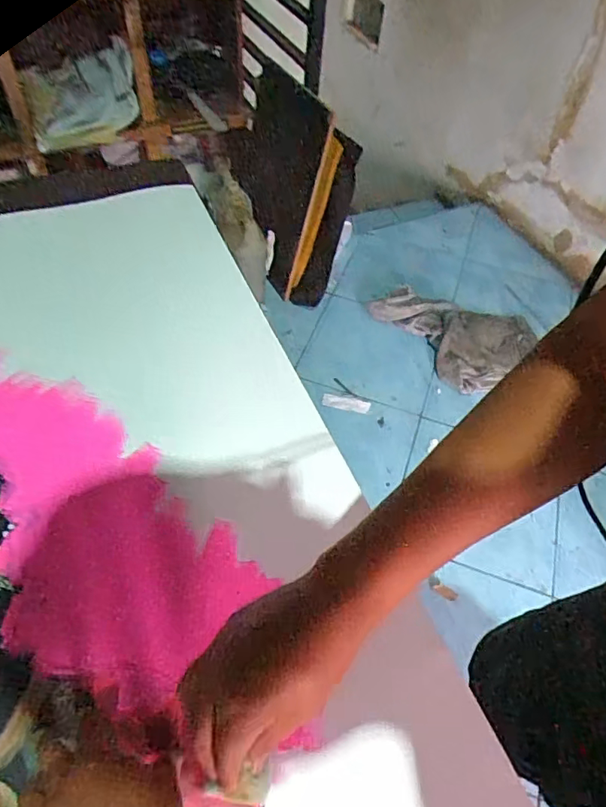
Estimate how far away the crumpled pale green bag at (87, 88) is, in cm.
159.8
